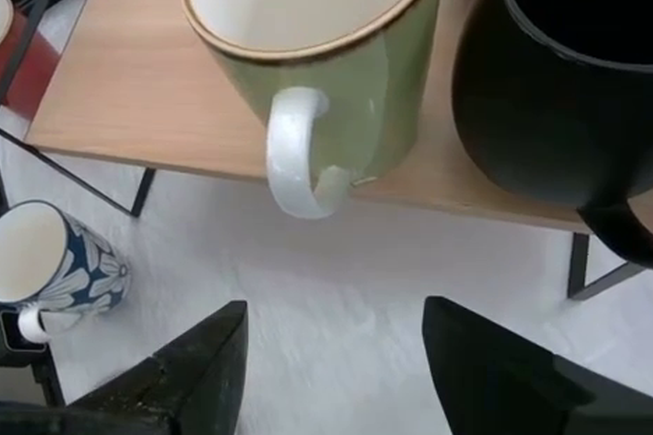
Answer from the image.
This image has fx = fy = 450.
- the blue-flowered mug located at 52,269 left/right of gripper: Left
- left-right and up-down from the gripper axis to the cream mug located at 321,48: Left by 0.0 inches, up by 2.5 inches
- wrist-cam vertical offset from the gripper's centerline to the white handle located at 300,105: Up by 1.8 inches
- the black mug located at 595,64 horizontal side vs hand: Right
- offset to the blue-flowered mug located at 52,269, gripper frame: Left by 7.3 inches, down by 3.2 inches, forward by 8.2 inches
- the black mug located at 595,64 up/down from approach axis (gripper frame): Up by 2.3 inches
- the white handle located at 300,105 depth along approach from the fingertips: 2.5 inches
